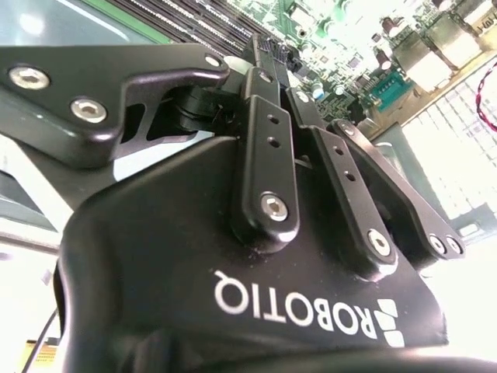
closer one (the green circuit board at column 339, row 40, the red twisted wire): red twisted wire
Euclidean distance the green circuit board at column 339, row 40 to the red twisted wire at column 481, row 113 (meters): 0.093
